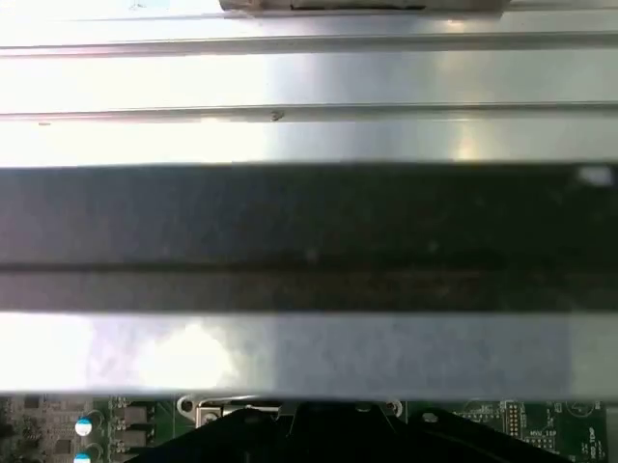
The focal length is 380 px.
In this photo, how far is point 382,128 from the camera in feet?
0.709

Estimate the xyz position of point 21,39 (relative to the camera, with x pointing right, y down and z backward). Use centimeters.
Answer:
(-16.5, -11.4, -21.9)

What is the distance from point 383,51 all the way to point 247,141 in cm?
9.1

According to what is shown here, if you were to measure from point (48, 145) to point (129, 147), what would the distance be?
1.88 inches

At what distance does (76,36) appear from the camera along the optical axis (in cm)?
21.8

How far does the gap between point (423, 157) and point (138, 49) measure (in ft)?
0.573

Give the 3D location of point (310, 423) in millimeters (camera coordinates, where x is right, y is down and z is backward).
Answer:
(1, 54, -109)

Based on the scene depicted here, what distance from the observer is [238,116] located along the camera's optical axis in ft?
0.712

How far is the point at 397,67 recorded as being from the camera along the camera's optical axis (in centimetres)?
21.2

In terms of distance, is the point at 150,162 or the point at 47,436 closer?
the point at 47,436

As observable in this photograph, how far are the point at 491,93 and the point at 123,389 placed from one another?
0.244 metres

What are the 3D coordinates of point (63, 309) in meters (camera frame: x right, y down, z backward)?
(-0.129, 0.039, -0.200)

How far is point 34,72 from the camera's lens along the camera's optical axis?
0.714 feet

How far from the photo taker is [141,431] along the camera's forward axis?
0.562ft

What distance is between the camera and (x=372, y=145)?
0.713ft

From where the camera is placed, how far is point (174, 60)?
216 millimetres

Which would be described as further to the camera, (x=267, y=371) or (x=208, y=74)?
(x=208, y=74)

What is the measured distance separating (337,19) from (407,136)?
77mm

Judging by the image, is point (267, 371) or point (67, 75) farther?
point (67, 75)

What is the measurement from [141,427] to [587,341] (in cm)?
22.2

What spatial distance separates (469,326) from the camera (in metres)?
0.194
